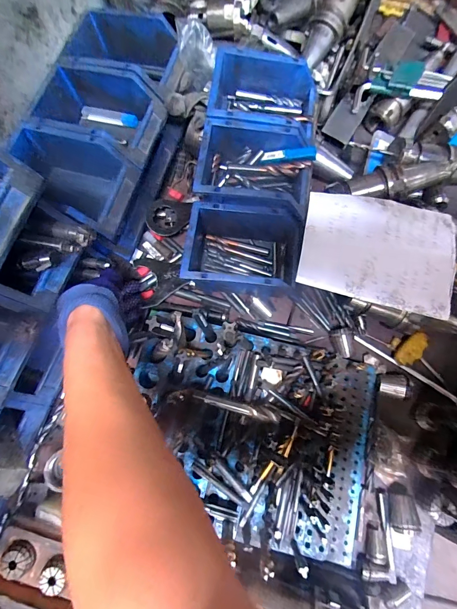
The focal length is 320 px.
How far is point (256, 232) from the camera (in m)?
0.39
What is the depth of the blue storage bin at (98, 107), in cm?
44.1
